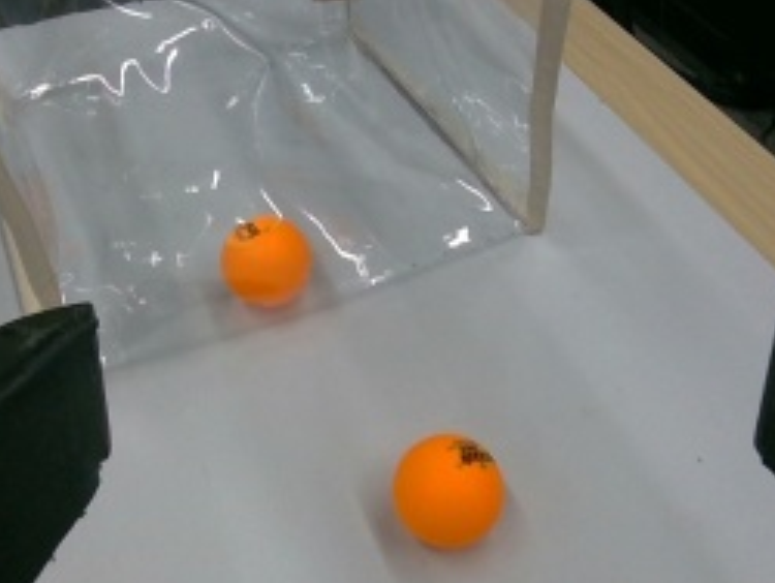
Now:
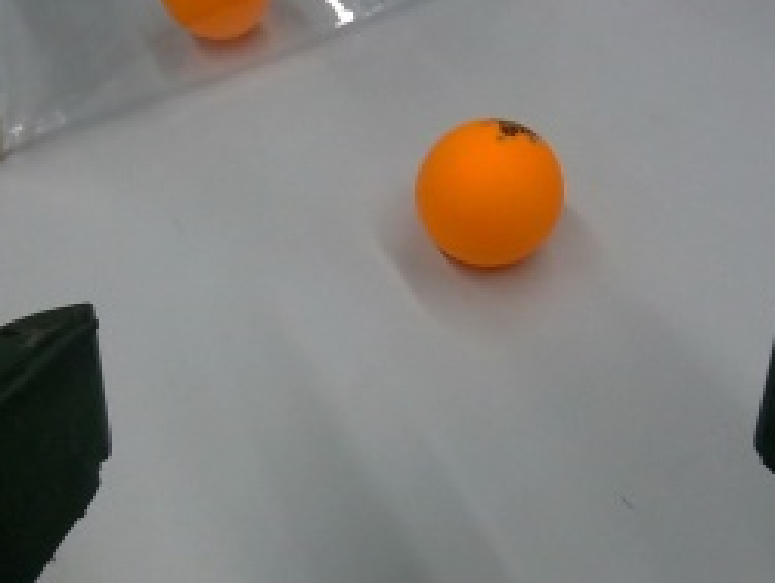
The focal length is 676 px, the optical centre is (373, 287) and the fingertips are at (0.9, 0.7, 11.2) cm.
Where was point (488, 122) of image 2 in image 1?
[452, 444]
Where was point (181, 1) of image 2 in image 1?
[239, 281]
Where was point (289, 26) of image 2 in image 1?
[315, 288]
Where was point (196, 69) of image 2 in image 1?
[240, 322]
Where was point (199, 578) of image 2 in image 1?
out of view
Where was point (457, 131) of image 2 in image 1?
[429, 442]
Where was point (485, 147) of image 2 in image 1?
[449, 470]
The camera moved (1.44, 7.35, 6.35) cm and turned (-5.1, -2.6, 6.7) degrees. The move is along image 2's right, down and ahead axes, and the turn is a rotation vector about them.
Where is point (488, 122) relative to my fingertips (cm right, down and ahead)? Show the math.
Same point in image 1: (452, 444)
Lens distortion: small
Corrected for the turn = (452, 444) rotated by (5.1, 2.6, -6.7) degrees = (496, 371)
Parallax in y = 371 - 122 = 249 px
Pixels from centre = 371 - 287 = 84 px
Depth = (focal length * move down - pixels from centre * move ahead) / parallax = (676 * 7.35 - 84 * 6.35) / 249 = (4968.6 - 533.4) / 249 = 4435.2 / 249 = 17.8 cm
Right of the camera = (x - centre x) * depth / focal length = (488 - 373) * 17.8 / 676 = 3.0 cm
Down from the camera = (y - centre y) * depth / focal length = (122 - 287) * 17.8 / 676 = -4.3 cm
From the fingertips = (right, down, depth) - fingertips = (3.0, -4.3, 17.8) - (0.9, 0.7, 11.2) = (2.1, -5.0, 6.6) cm
If I closed now, would that point be between the fingertips? no
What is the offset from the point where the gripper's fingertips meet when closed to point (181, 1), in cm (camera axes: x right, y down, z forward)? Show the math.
Same point in image 1: (239, 281)
Lens distortion: small
Corrected for the turn = (239, 281) rotated by (5.1, 2.6, -6.7) degrees = (267, 235)
Parallax in y = 235 - 1 = 234 px
Pixels from centre = 235 - 287 = -52 px
Depth = (focal length * move down - pixels from centre * move ahead) / parallax = (676 * 7.35 - (-52) * 6.35) / 234 = (4968.6 - (-330.2)) / 234 = 5298.8 / 234 = 22.6 cm
Right of the camera = (x - centre x) * depth / focal length = (181 - 373) * 22.6 / 676 = -6.4 cm
Down from the camera = (y - centre y) * depth / focal length = (1 - 287) * 22.6 / 676 = -9.6 cm
From the fingertips = (right, down, depth) - fingertips = (-6.4, -9.6, 22.6) - (0.9, 0.7, 11.2) = (-7.3, -10.3, 11.4) cm
If I closed now, would that point be between the fingertips? no
